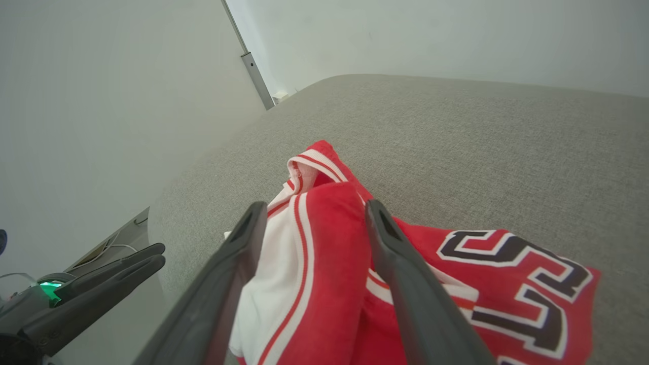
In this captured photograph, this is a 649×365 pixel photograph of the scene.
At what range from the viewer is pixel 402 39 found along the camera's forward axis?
0.54 metres

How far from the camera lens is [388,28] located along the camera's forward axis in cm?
54.9

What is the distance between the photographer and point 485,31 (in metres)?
0.41

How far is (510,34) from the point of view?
0.39 meters

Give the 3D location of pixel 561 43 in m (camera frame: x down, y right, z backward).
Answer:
(-0.232, 0.346, -0.345)

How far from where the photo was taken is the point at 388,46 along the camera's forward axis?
0.58 meters

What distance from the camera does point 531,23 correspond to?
35.7 cm

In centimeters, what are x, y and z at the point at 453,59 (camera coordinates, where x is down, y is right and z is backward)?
(-28.2, 25.2, -48.4)

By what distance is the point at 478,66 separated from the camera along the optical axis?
455 millimetres

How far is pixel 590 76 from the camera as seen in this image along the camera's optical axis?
0.34 meters

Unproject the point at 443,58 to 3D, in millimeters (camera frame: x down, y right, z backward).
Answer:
(-291, 238, -495)

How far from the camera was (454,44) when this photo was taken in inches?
18.32
